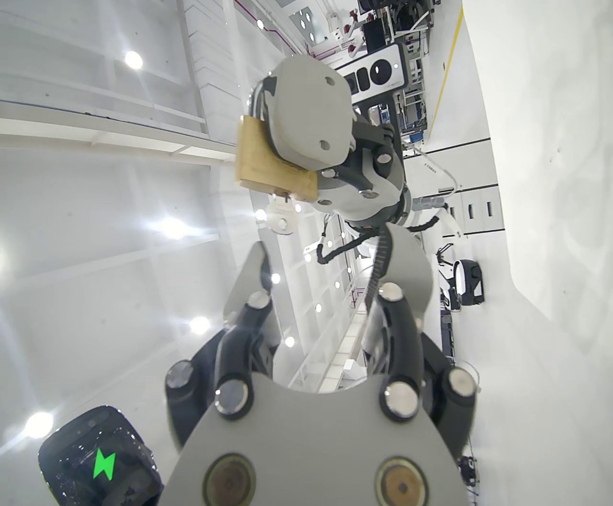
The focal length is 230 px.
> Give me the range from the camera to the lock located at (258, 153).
about 13.1 centimetres
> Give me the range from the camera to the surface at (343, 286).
about 729.1 centimetres
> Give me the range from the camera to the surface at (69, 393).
about 208.4 centimetres
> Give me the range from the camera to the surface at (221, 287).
about 401.0 centimetres
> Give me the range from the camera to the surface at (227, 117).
about 398.1 centimetres
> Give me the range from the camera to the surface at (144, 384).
about 277.6 centimetres
